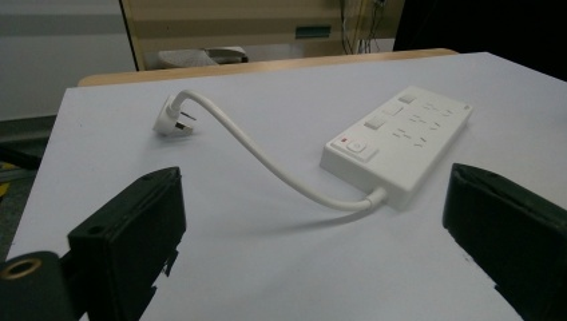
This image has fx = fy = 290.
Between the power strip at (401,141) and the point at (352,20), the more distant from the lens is the point at (352,20).
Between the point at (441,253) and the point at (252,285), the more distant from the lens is the point at (441,253).
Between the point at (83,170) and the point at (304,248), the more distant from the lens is the point at (83,170).
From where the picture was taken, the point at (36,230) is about 8.1 in away.
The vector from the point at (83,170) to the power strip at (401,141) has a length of 11.8 in.
